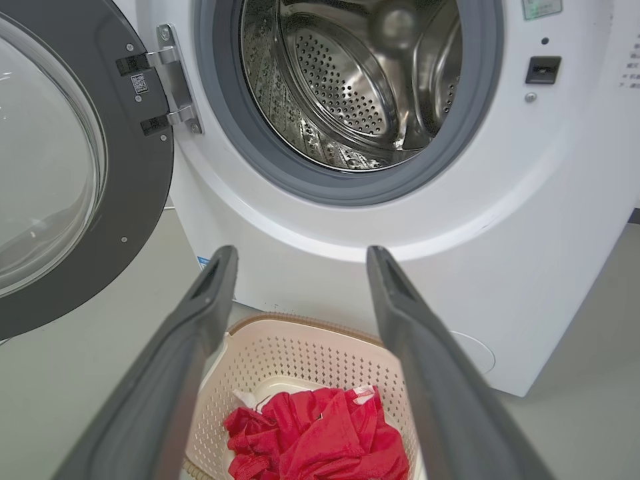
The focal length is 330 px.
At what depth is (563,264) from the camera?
364 millimetres

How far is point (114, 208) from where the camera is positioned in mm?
411

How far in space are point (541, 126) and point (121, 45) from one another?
453 mm

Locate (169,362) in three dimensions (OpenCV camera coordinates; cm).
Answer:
(-3.3, 2.7, 7.0)

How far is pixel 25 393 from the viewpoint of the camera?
619 mm

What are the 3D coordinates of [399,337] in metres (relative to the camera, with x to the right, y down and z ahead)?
(0.020, 0.025, 0.088)

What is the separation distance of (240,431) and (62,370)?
45.6 cm

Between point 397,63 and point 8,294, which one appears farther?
point 397,63

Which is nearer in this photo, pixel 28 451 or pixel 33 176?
pixel 33 176

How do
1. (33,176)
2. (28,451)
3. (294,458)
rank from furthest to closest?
(28,451) → (294,458) → (33,176)

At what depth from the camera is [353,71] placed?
717 mm

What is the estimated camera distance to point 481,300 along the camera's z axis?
0.438m

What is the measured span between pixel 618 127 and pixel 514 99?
3.22 inches

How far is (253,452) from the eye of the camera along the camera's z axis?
1.572 ft

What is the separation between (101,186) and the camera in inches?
15.35

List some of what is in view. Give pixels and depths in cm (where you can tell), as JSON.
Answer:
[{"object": "washing machine door", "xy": [137, 166], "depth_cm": 41.7}, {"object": "drum", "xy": [352, 87], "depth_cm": 73.8}, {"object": "grey rubber ring", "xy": [252, 143]}, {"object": "basket", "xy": [299, 321], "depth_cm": 52.2}, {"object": "crumpled red cloth", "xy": [317, 434], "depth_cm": 43.9}]

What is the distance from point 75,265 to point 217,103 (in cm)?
28.6

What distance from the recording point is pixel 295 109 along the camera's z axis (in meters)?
0.767
